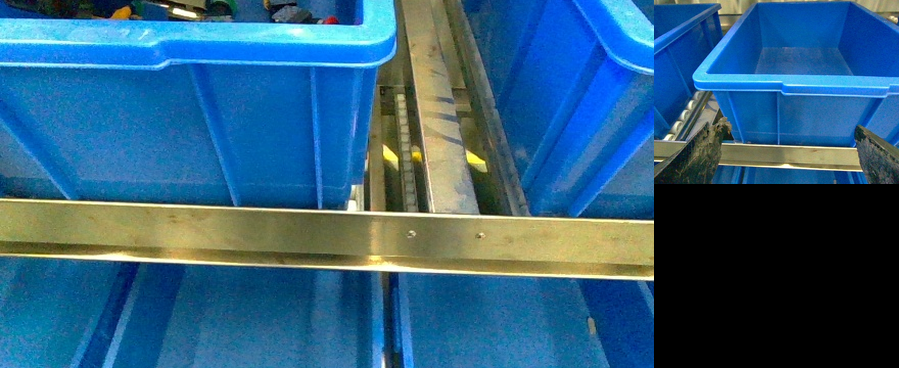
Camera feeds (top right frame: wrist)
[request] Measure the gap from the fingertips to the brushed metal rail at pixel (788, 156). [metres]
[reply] 0.199 m
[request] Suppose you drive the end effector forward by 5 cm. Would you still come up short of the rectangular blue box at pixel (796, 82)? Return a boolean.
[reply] true
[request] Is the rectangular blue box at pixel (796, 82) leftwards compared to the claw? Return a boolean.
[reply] false
